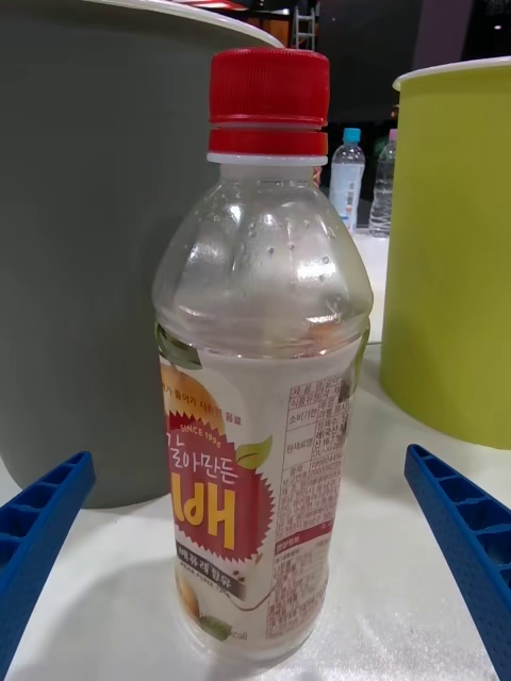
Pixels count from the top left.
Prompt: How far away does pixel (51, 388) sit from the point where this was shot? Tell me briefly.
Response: Looking through the camera, pixel (51, 388) is about 191 millimeters away.

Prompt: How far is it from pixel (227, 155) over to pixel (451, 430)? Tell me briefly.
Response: The 3D distance between pixel (227, 155) and pixel (451, 430) comes to 275 millimeters.

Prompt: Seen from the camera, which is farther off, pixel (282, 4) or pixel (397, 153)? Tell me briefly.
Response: When pixel (282, 4) and pixel (397, 153) are compared by camera distance, the farther is pixel (282, 4).

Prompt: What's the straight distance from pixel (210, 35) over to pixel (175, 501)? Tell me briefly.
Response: The estimated distance from pixel (175, 501) to pixel (210, 35) is 162 millimeters.

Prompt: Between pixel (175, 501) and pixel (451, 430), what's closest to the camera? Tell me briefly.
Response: Of pixel (175, 501) and pixel (451, 430), nearest the camera position is pixel (175, 501).

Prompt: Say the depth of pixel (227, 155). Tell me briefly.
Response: Pixel (227, 155) lies at roughly 102 millimeters from the camera.

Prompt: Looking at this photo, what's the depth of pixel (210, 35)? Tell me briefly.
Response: The distance from the camera to pixel (210, 35) is 142 millimeters.

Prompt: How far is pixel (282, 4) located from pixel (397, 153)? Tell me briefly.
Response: Pixel (282, 4) and pixel (397, 153) are 2635 millimeters apart.

